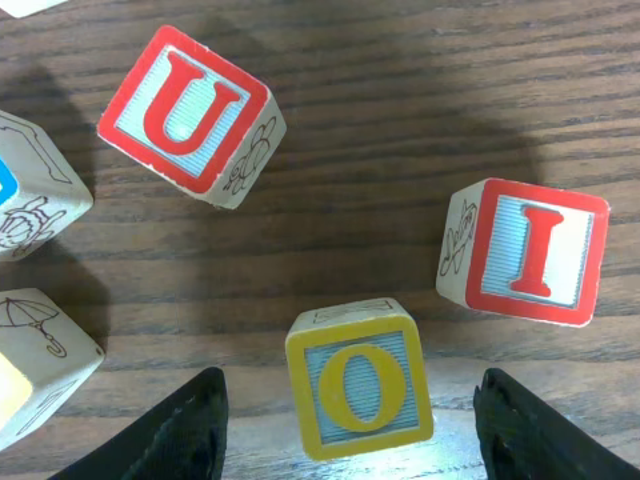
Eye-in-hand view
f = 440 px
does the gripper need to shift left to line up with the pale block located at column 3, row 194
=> Yes
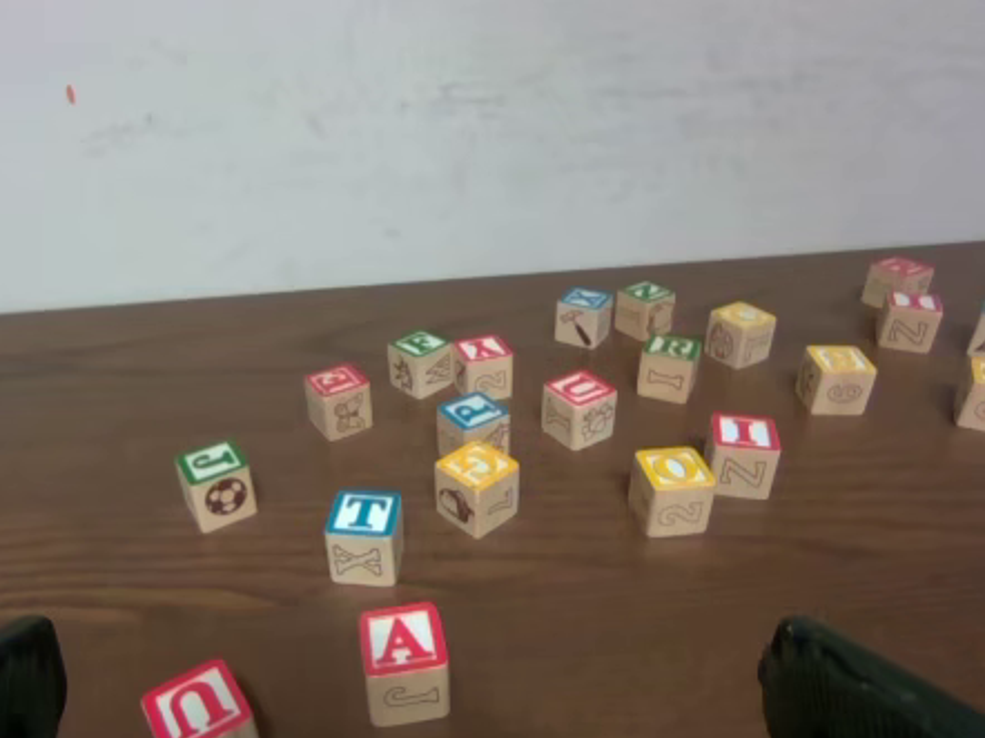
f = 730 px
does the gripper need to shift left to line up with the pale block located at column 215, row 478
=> Yes
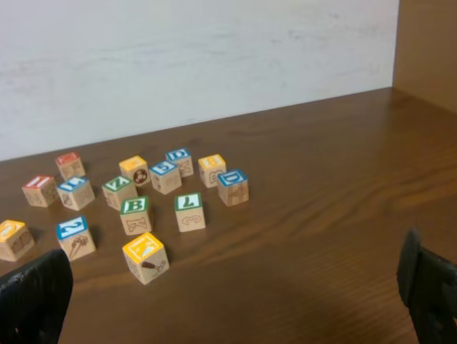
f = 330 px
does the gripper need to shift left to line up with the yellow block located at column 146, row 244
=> Yes
